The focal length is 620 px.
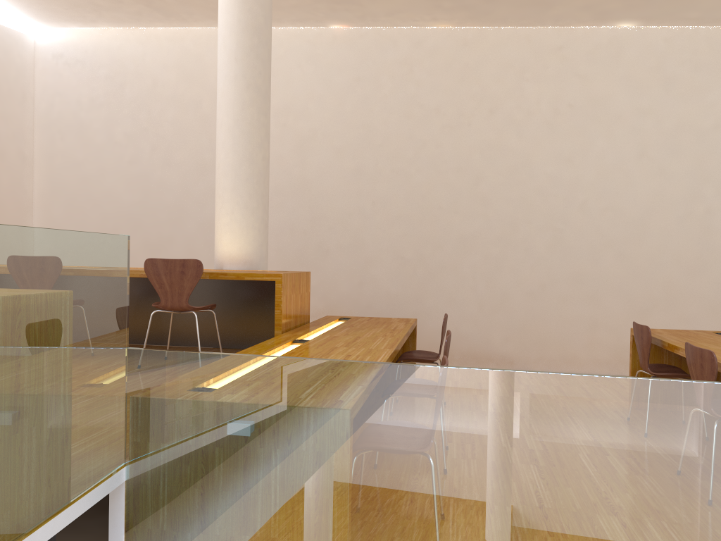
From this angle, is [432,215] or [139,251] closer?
[432,215]

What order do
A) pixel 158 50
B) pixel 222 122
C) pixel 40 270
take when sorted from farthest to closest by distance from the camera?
pixel 158 50 > pixel 222 122 > pixel 40 270

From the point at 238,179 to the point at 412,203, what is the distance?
83.9 inches

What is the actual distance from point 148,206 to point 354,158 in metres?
2.33

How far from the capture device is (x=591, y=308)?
6125mm

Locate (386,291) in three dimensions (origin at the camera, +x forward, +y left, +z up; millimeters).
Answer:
(6440, -265, -214)

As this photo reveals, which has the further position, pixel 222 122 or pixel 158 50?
pixel 158 50

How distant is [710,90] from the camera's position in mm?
5931

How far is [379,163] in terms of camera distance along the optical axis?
6434 mm

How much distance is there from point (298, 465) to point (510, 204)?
4780 mm

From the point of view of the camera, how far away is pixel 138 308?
4931mm

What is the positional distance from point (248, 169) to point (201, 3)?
2.27 meters

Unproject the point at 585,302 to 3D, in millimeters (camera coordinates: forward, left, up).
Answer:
(6133, -2210, -315)

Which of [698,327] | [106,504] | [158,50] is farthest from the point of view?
[158,50]

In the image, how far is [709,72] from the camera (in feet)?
19.5

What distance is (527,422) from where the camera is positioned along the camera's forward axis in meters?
1.78

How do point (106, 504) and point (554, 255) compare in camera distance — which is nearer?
point (106, 504)

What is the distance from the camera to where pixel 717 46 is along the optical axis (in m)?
5.92

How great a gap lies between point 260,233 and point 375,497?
3315mm

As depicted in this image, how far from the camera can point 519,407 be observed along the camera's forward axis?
1790mm

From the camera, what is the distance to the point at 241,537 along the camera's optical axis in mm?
1994

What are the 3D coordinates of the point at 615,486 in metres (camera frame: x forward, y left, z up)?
(1.73, -0.71, -0.60)

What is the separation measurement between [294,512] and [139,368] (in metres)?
0.69
